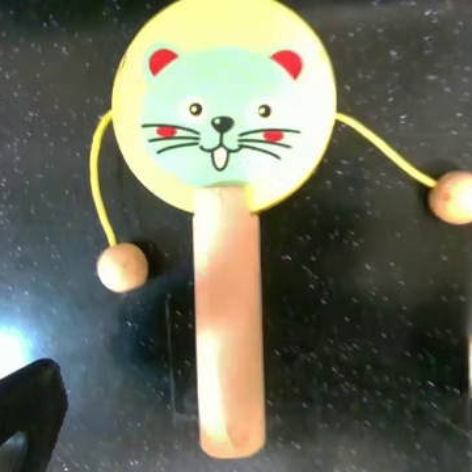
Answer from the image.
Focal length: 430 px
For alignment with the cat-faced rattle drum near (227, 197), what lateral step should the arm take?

left: 0.008 m

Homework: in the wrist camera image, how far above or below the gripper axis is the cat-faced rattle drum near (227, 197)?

up: 0.043 m

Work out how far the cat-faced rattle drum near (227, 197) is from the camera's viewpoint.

0.080 m

